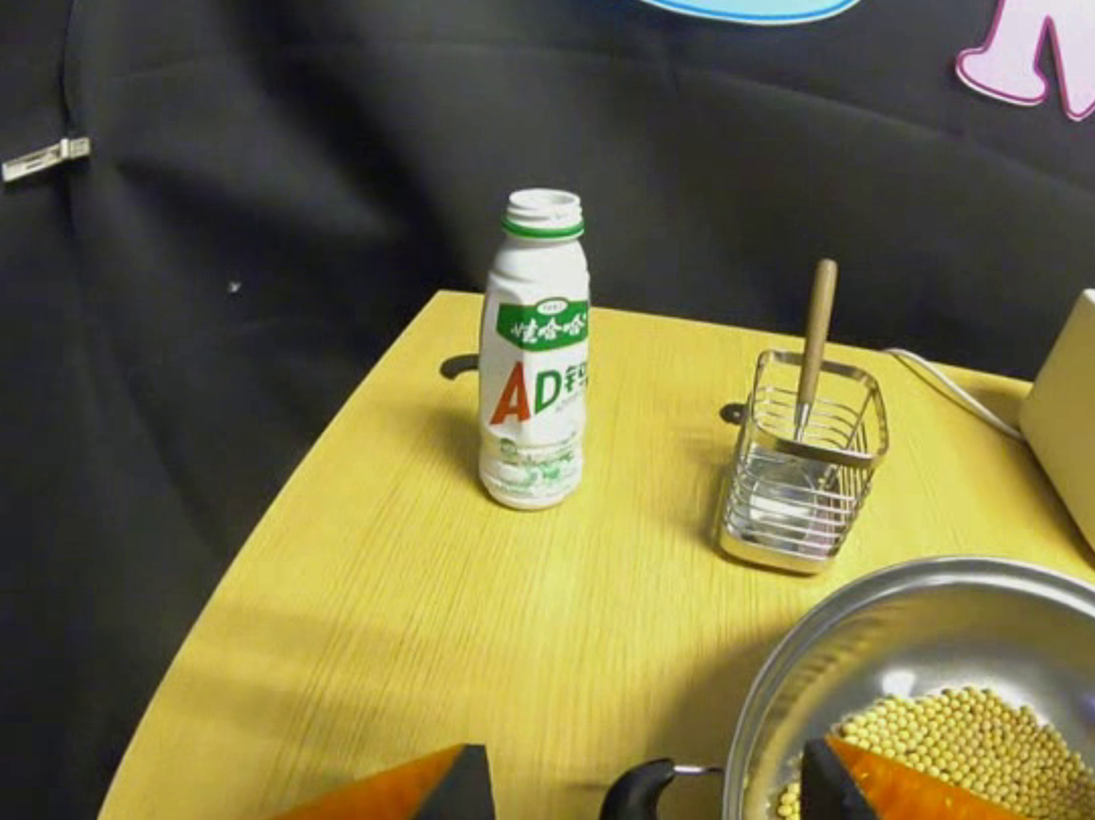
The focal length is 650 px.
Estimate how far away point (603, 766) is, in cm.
25.3
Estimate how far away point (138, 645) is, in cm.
54.3
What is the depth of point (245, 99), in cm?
45.0
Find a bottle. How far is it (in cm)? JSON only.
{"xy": [534, 354], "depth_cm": 31.3}
